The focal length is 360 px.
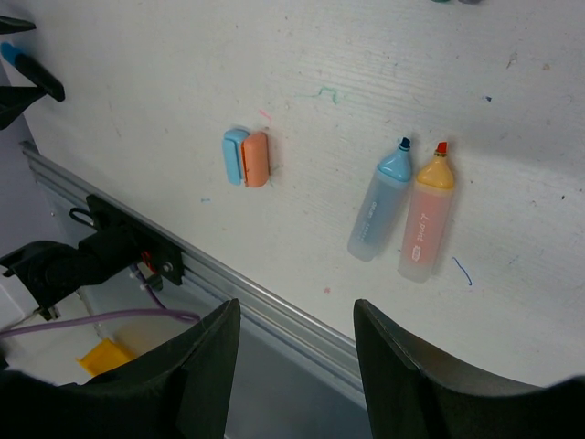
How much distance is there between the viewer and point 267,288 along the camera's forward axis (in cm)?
40.0

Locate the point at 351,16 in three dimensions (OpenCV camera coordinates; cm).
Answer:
(3.0, -12.1, 20.7)

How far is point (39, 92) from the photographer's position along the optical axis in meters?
0.46

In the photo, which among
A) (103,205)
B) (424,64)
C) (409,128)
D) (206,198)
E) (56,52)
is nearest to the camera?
(424,64)

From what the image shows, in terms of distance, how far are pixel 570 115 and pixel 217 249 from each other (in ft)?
1.15

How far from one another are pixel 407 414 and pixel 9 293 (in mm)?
453

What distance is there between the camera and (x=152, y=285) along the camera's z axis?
576 mm

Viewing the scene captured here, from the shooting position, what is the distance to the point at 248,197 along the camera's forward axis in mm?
341

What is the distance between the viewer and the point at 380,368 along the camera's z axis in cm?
10.2

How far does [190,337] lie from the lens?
95 mm

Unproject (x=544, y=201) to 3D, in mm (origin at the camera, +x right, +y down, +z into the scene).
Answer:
(135, -13, 196)

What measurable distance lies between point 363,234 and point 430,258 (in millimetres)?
50

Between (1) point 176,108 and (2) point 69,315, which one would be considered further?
(2) point 69,315

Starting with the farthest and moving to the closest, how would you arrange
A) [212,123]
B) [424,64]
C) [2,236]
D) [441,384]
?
[2,236] → [212,123] → [424,64] → [441,384]

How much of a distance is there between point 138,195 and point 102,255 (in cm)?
9.0

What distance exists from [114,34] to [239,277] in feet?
0.91

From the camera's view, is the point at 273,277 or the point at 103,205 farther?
the point at 103,205

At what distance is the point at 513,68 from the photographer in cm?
17.5

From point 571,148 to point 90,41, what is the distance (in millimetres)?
425

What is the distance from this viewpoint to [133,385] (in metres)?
0.06

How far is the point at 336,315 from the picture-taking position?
353mm

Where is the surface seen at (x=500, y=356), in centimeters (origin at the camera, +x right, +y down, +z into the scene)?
(14.9, 9.7, 26.5)
